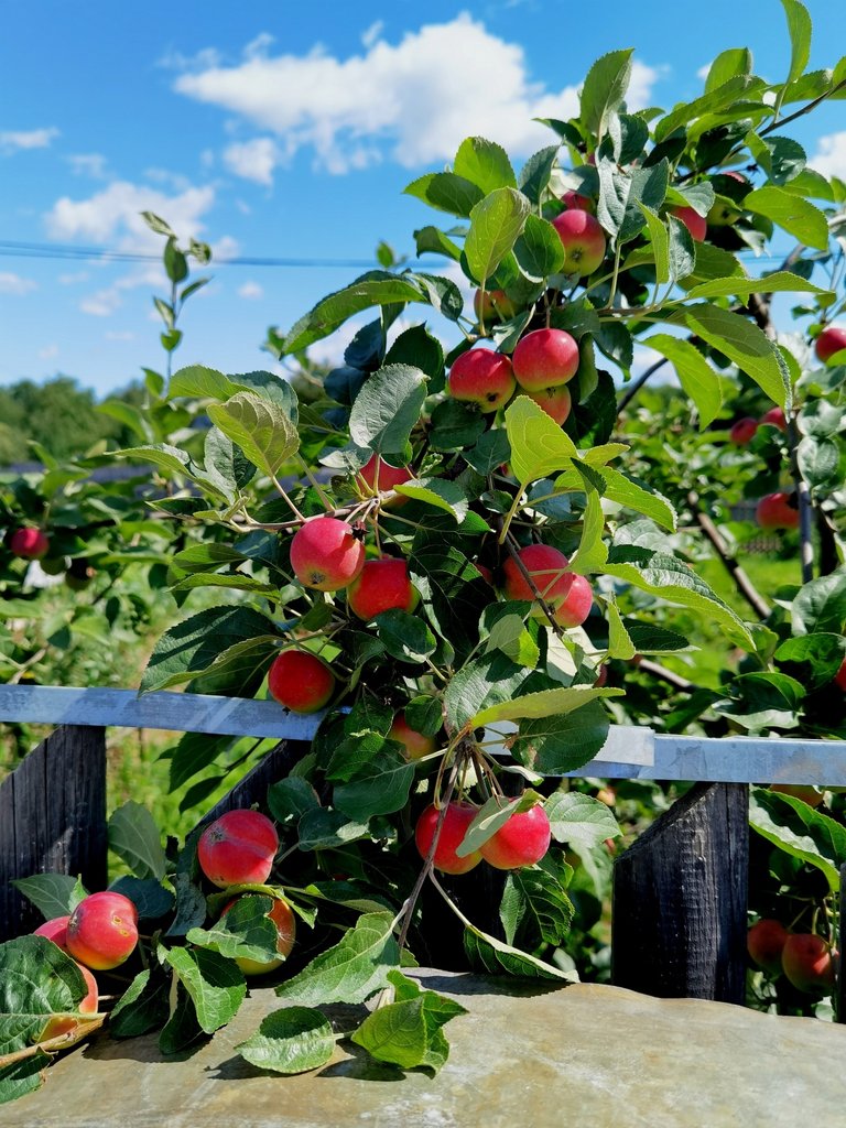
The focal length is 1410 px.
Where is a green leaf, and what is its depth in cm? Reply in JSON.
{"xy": [674, 586], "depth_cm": 78.3}
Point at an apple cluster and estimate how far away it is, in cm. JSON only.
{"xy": [793, 955], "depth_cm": 96.7}
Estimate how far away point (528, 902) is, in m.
0.815
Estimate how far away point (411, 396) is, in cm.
81.4
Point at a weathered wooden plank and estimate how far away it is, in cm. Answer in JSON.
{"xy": [686, 899], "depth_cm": 82.1}
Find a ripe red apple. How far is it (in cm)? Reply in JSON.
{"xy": [238, 848], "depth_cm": 78.2}
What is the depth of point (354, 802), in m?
0.775
